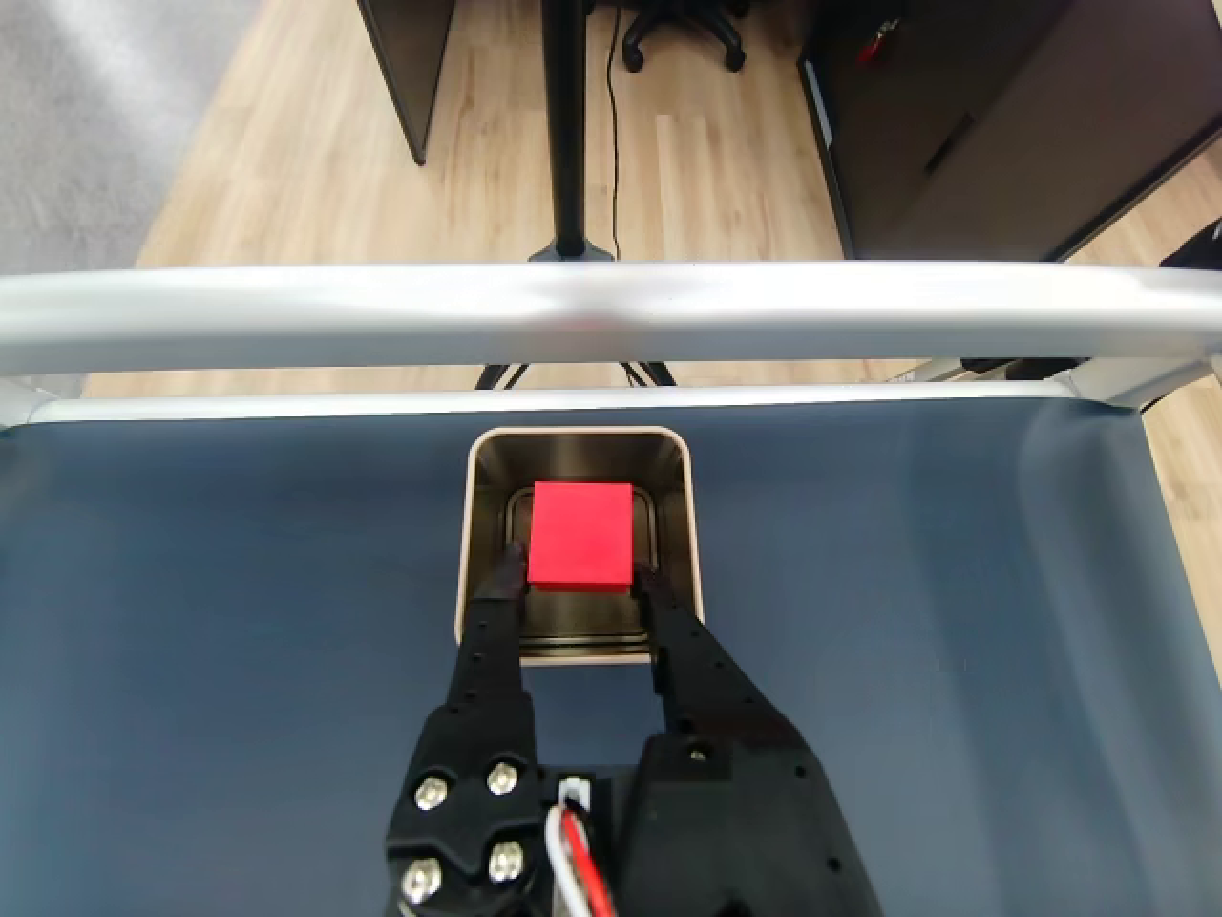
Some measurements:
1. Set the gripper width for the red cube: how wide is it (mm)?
32
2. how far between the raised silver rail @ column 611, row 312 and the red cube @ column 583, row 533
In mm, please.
79
